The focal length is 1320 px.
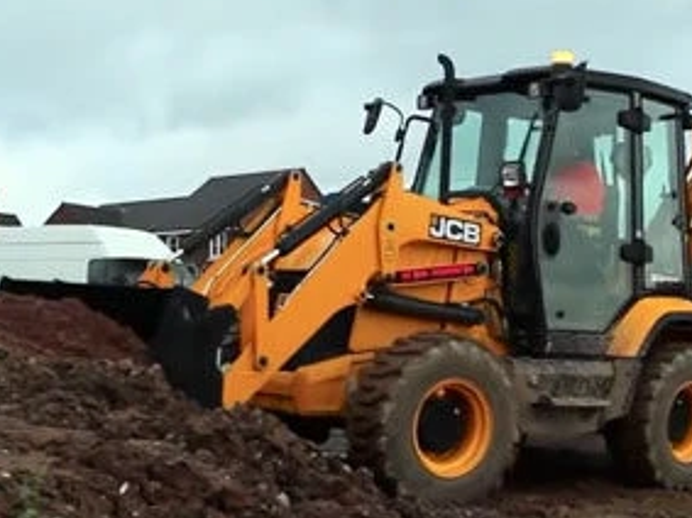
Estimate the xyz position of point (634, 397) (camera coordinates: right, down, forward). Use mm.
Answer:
(2124, 1018, 9719)

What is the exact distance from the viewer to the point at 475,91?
987cm

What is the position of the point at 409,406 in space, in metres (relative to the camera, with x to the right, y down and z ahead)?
(0.38, 0.89, 7.94)

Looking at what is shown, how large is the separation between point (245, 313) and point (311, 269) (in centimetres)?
54

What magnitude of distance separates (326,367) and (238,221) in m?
1.76

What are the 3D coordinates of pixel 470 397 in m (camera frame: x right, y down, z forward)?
(0.79, 0.88, 8.38)

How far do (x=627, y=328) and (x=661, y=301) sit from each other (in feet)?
1.76

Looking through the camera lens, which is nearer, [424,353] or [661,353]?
[424,353]

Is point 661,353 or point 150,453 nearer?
point 150,453

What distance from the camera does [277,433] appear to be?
20.3 ft

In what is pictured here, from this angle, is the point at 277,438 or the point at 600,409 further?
the point at 600,409

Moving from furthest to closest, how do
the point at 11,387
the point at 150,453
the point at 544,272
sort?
the point at 544,272 → the point at 11,387 → the point at 150,453

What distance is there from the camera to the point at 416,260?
28.6ft

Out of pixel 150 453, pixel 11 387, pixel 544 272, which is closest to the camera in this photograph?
pixel 150 453

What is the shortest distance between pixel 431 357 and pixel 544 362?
134 centimetres

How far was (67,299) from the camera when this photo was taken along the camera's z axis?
9.58 metres

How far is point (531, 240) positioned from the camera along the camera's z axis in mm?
9224

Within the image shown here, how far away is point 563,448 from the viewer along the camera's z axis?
11.8 meters

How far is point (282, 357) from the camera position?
815 centimetres

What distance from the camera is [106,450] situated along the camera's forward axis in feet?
17.2

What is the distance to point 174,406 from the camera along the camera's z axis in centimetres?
691

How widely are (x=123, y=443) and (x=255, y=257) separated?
3.57 meters

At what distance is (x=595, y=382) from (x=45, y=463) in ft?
17.1
